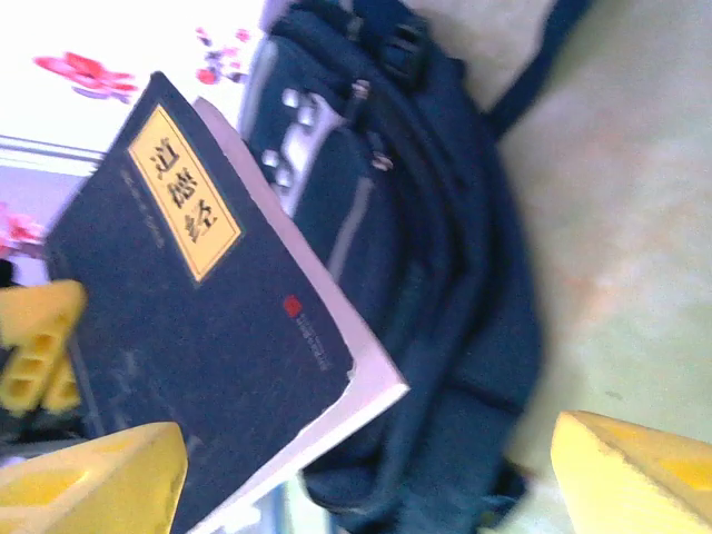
Relative to the jaws, the side-to-side position of the backpack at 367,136 is 0.4 cm to the right.
Relative to the jaws, the side-to-side position of the book at 216,328 is 5.8 cm to the left.
As far as I can tell, the book at 216,328 is 17.2 cm from the camera.
Relative to the camera, the backpack sits at a depth of 27.8 cm.
Aiming the end effector at the backpack requires, in the camera image, a move up.
